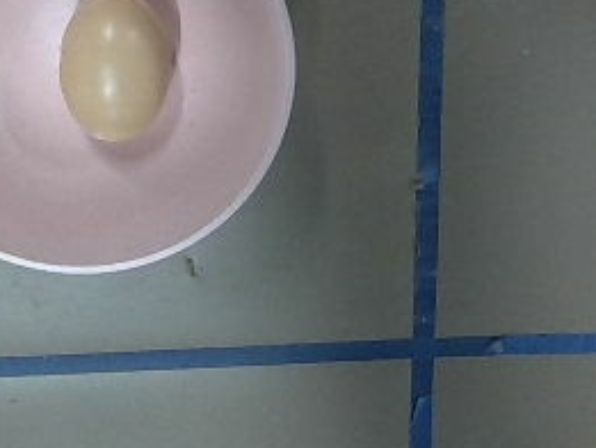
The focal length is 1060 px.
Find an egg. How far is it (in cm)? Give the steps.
Pixel: (115, 67)
Edge pixels: (60, 65), (172, 65)
Span in pixels = 172 - 60 = 112 px
True span ≈ 4.2 cm
Depth = focal length × true span / span in pixels = 1060 × 4.2 / 112 = 39.8 cm
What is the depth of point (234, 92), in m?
0.41
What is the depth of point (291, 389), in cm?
47.9
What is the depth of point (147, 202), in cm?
41.7
